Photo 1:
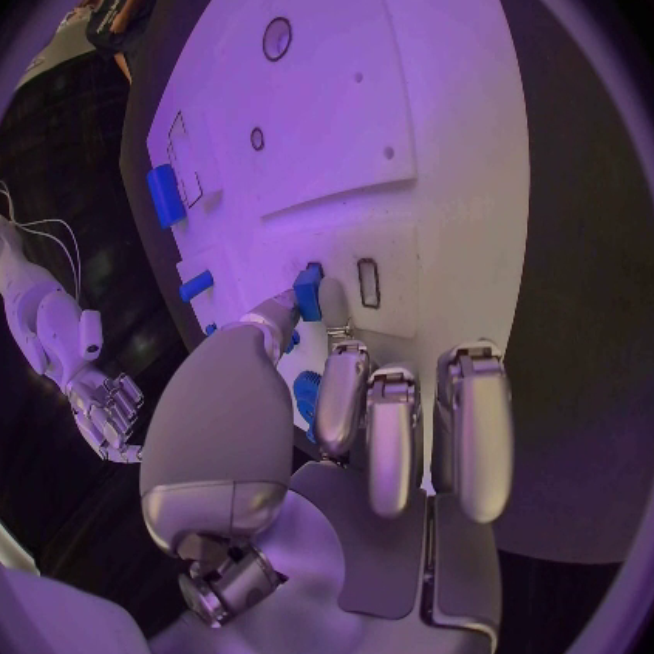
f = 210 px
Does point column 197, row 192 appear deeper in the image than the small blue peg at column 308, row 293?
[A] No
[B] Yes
B
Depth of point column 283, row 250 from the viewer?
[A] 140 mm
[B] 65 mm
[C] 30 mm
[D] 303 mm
A
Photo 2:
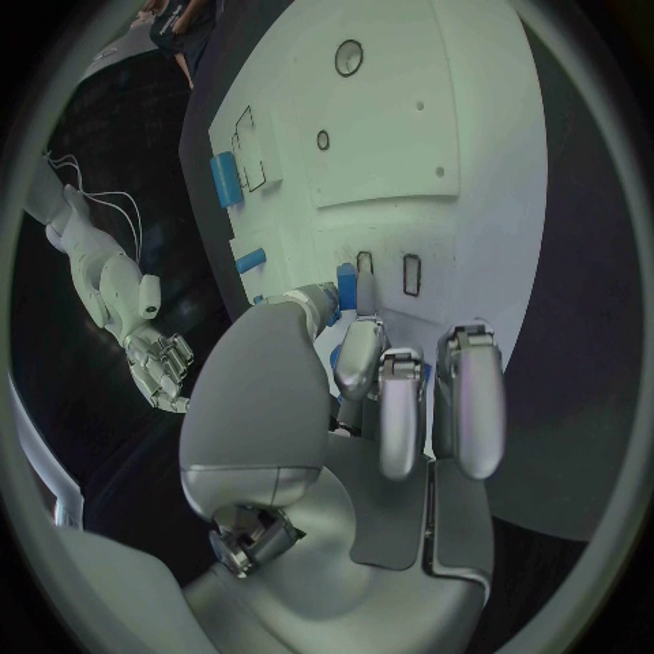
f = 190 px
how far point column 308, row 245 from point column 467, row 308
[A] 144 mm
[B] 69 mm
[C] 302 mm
A
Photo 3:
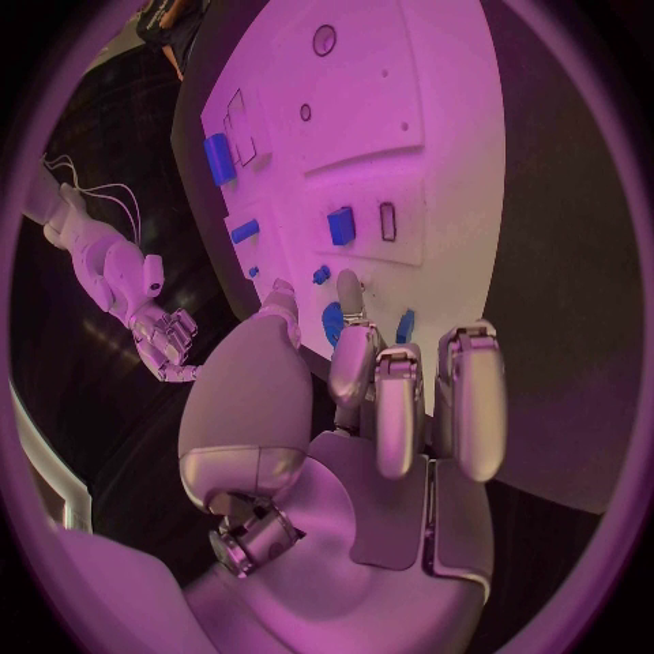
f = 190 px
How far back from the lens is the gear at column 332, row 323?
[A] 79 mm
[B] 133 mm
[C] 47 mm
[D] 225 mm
D
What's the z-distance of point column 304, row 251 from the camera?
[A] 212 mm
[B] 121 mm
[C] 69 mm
A
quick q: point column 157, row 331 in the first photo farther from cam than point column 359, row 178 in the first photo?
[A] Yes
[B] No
A
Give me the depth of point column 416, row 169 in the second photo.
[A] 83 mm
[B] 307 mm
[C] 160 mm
A
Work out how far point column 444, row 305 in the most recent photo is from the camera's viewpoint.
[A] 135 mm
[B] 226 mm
A
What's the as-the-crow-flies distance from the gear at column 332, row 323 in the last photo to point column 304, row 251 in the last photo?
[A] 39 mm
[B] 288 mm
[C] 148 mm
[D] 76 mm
D
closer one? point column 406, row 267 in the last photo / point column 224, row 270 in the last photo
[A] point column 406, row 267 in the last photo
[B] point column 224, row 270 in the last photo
A
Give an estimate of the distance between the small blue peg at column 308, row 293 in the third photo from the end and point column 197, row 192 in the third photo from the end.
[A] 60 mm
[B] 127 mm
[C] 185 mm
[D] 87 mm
B
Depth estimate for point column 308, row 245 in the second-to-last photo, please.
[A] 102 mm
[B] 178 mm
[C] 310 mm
B
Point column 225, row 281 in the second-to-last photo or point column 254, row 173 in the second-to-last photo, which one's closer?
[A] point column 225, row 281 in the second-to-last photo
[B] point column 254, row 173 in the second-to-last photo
B
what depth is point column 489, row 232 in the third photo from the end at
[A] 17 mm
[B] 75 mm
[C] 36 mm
B
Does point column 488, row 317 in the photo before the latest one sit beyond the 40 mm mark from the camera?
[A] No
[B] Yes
B
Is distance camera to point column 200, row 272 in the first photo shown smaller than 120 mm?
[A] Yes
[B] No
B
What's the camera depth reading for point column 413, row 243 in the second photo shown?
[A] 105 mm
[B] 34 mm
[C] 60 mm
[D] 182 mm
A
